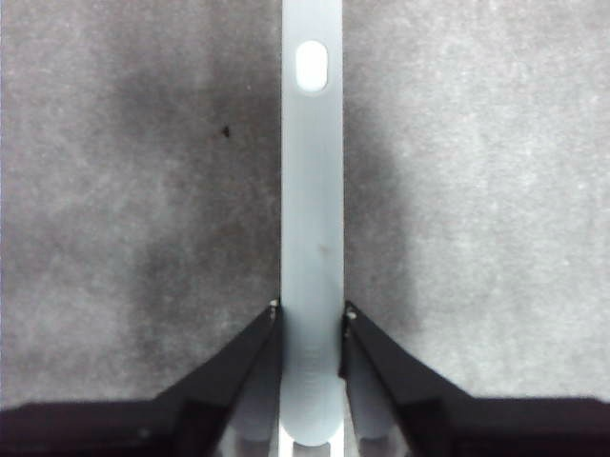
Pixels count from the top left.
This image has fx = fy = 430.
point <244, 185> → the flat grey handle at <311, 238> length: 4.2 cm
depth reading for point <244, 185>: 14.9 cm
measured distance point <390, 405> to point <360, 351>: 2.1 cm
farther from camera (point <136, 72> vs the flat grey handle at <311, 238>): point <136, 72>
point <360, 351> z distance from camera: 10.2 cm
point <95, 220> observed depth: 13.9 cm
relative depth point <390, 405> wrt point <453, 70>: -9.1 cm
